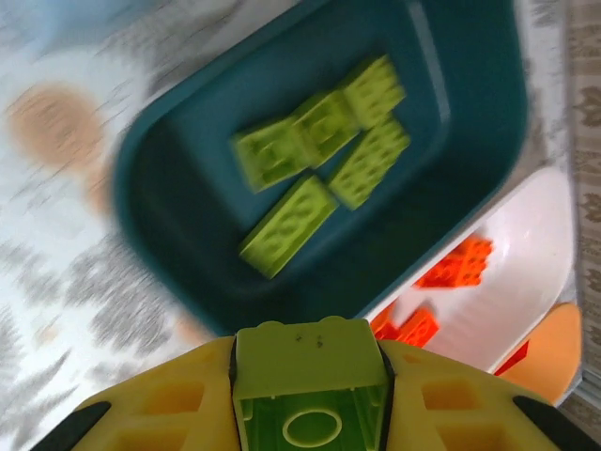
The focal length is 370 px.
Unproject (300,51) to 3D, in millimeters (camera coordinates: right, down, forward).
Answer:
(-2, -105, 219)

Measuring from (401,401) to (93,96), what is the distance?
195 mm

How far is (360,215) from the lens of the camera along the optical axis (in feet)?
0.907

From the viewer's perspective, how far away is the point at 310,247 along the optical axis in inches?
10.43

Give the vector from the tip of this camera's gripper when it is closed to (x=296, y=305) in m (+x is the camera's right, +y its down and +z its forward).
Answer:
(-0.007, 0.019, 0.150)

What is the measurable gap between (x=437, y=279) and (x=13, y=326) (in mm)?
302

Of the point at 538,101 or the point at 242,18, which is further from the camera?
the point at 538,101

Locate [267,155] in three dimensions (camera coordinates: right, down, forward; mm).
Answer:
(-21, -41, 211)

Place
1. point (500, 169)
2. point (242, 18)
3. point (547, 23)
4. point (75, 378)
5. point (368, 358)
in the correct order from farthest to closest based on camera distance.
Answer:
point (547, 23) → point (500, 169) → point (75, 378) → point (242, 18) → point (368, 358)

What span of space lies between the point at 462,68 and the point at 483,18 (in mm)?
35

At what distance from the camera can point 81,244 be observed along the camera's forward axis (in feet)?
0.660

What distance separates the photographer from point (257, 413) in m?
0.076

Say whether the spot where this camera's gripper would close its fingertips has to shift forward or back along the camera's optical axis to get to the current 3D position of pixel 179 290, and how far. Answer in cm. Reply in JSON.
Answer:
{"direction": "forward", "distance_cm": 7.6}

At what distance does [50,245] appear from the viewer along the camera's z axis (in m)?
0.194

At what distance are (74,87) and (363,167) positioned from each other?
174mm

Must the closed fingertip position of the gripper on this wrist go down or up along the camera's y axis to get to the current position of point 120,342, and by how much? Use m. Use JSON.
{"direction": "down", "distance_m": 0.039}

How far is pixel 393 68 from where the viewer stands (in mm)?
251

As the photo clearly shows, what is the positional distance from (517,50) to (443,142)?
0.081 m

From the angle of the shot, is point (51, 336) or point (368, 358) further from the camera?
point (51, 336)

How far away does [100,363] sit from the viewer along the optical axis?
0.227m

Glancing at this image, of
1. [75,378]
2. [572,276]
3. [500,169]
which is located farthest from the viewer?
[572,276]

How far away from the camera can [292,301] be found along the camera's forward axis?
0.811 feet

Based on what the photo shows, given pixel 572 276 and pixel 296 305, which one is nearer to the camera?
pixel 296 305

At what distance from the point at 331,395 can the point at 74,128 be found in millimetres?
181

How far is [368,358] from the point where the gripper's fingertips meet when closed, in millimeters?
21

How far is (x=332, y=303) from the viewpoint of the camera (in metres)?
0.235

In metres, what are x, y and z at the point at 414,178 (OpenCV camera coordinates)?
(0.087, -0.038, 0.286)
